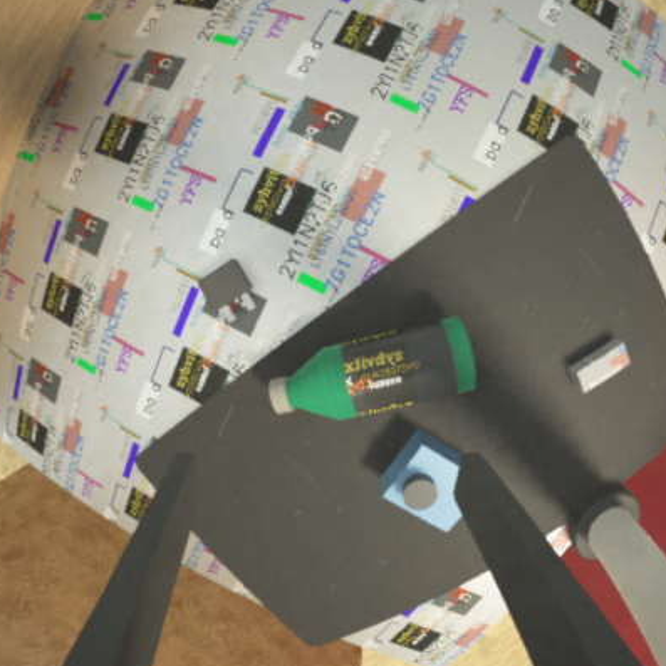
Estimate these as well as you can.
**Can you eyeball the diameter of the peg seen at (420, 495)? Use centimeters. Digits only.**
3.0

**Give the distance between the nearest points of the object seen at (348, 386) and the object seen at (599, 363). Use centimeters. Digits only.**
10.7

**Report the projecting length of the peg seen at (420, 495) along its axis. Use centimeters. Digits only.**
1.4

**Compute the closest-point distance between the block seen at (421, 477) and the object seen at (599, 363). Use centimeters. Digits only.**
12.2

